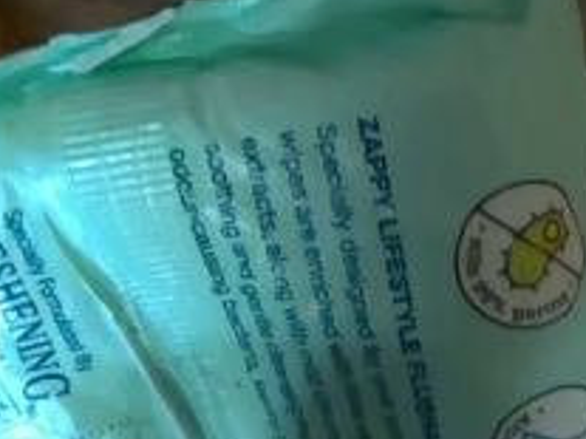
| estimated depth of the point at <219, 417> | 8.8 centimeters |
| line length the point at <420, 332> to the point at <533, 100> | 2.2 centimeters |
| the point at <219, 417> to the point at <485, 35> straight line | 4.3 centimeters |
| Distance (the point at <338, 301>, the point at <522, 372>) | 1.8 centimeters |
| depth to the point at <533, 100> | 7.3 centimeters |
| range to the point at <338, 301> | 8.0 centimeters |
